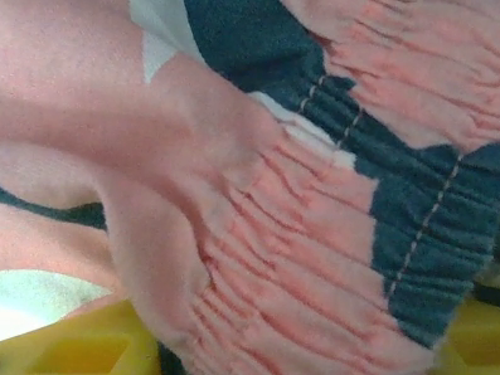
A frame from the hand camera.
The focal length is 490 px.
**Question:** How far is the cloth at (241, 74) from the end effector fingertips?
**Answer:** I'd put it at 4.6 centimeters.

